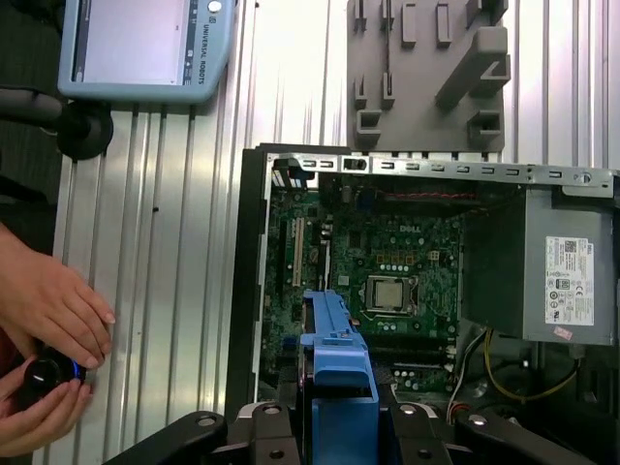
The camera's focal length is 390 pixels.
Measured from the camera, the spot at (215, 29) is 19.4 inches away.
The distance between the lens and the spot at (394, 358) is 18.8 inches.
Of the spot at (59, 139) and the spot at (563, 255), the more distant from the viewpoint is the spot at (59, 139).
